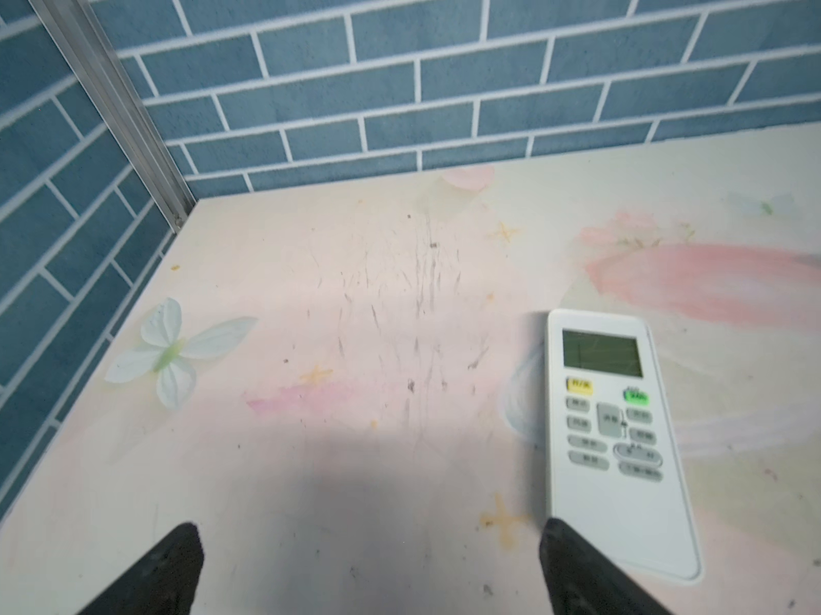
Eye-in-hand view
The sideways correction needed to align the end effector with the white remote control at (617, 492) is 12 cm right.
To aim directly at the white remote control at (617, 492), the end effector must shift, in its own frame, down.
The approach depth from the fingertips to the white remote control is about 5 cm.
